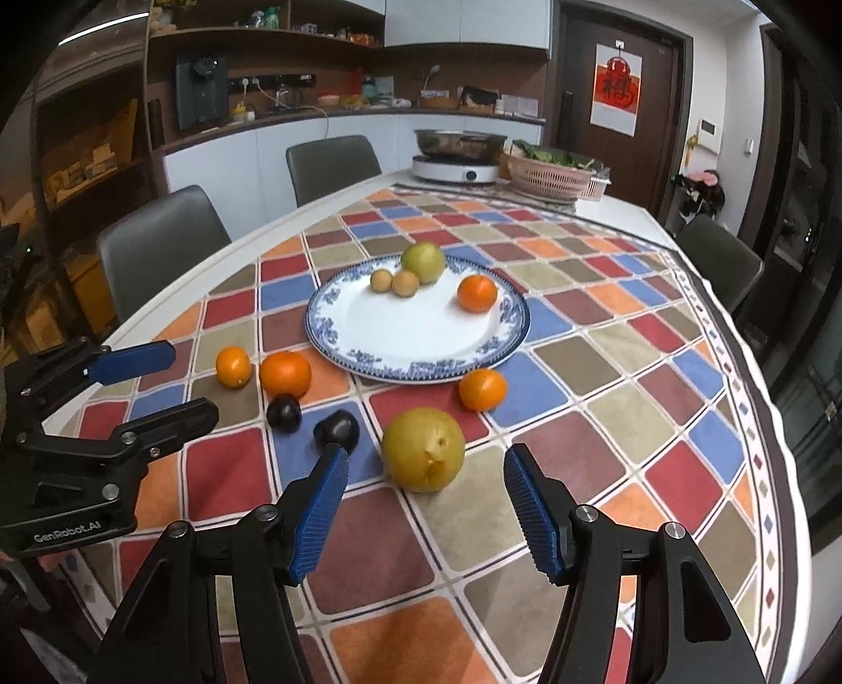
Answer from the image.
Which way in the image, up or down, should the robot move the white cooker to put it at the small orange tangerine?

down

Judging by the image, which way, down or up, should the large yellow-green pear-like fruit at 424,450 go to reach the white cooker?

up

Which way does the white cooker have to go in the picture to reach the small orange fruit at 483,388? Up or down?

down

